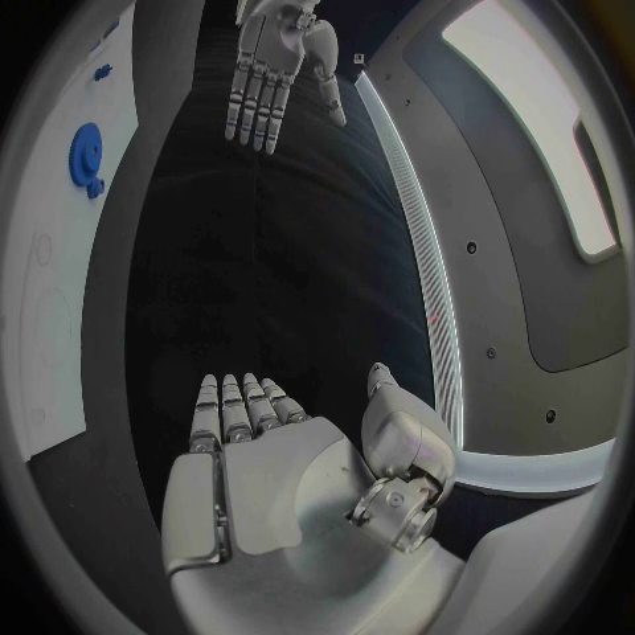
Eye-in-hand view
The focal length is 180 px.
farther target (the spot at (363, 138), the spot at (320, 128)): The spot at (363, 138).
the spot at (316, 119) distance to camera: 112.0 cm.
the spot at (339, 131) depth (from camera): 123.2 cm.
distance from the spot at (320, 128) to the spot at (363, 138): 59.7 cm.
